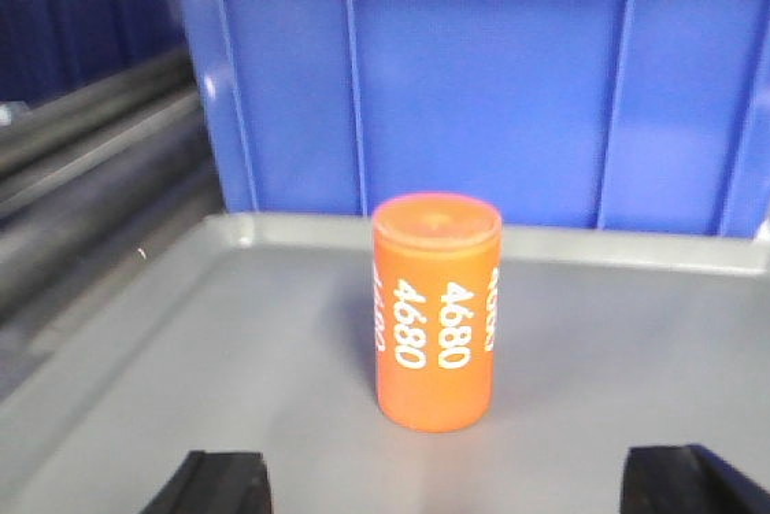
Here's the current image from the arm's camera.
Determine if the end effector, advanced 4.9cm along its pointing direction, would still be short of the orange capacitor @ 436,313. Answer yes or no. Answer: yes
